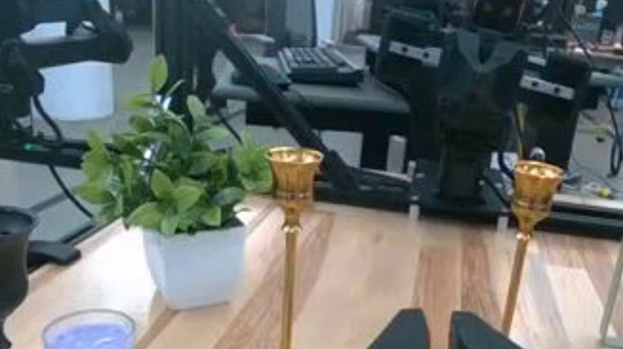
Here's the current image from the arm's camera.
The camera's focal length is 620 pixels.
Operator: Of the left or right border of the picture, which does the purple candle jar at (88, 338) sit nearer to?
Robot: left
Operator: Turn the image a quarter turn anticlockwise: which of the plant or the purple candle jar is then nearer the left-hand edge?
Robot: the plant
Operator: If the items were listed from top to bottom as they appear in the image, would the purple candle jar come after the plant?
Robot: yes
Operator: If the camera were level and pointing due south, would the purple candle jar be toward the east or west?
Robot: east
